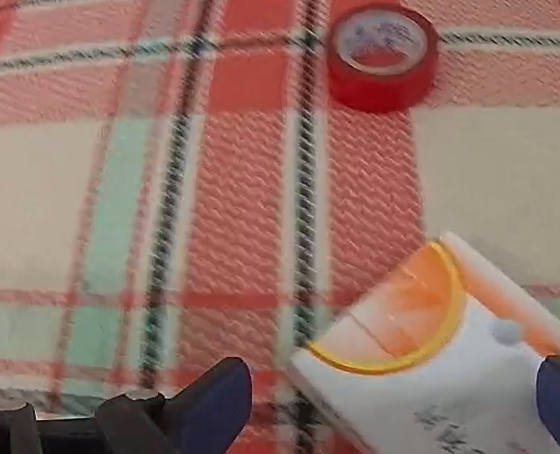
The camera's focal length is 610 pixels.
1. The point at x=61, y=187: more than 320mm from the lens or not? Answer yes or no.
No
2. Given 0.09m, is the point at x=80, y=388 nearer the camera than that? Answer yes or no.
No
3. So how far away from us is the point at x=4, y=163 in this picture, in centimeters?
24.0
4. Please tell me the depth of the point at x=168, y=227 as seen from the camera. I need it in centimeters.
21.5
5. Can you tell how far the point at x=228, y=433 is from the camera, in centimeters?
12.5
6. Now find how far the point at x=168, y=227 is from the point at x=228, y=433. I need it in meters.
0.104
